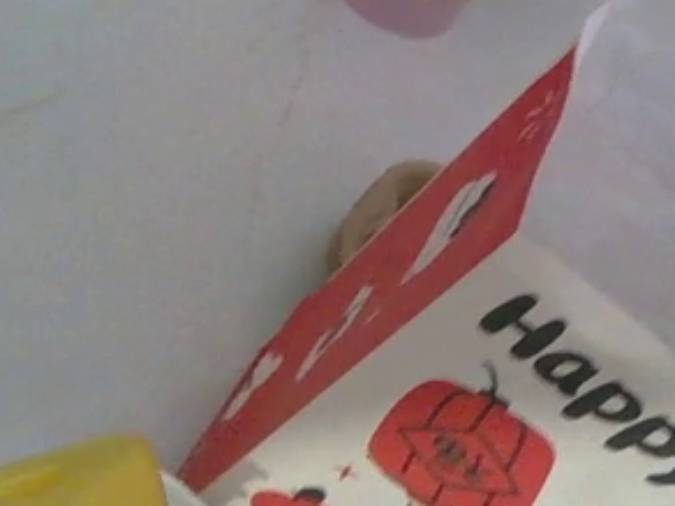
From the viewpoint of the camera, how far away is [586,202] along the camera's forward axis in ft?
1.029

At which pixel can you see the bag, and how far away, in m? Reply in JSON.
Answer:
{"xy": [537, 465], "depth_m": 0.225}

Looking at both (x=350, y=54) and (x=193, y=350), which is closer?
(x=193, y=350)

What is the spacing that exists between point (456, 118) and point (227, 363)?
233 millimetres

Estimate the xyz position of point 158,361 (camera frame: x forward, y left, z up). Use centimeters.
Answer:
(42.8, 7.7, -4.6)

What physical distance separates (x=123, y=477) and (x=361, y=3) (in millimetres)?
524

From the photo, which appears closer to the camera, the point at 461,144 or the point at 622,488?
the point at 622,488

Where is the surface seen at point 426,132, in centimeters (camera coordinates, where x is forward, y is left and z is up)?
(56.5, -5.6, 7.5)

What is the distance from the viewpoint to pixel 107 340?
423 millimetres

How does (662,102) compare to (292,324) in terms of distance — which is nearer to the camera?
(662,102)

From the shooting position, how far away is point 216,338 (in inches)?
17.51

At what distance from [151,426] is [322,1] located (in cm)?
29.2

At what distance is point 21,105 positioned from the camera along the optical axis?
17.98 inches

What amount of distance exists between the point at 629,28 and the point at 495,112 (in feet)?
1.146

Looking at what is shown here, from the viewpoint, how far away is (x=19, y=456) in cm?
38.9

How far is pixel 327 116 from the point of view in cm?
53.6

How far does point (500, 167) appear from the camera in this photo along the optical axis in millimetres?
241

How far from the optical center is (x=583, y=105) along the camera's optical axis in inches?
11.14
